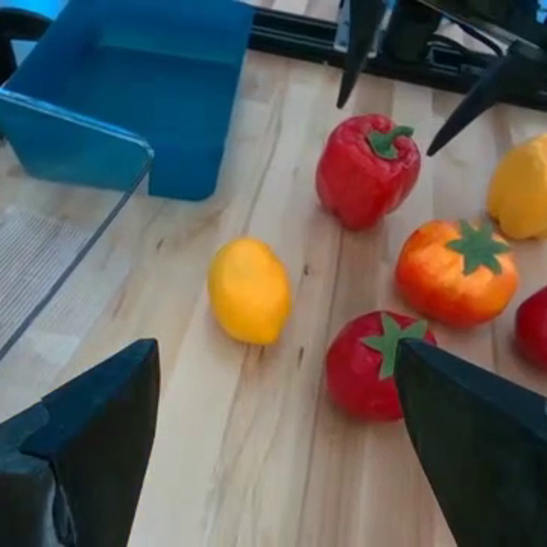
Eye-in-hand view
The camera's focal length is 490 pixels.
Question: How wide is the lemon, so I know how far to open the claw? [cm] Roughly is fine. Digits only.
Answer: 5

Question: Checking: how far is the lemon from my camera right now? [cm] Roughly is fine. Digits only.
Answer: 32

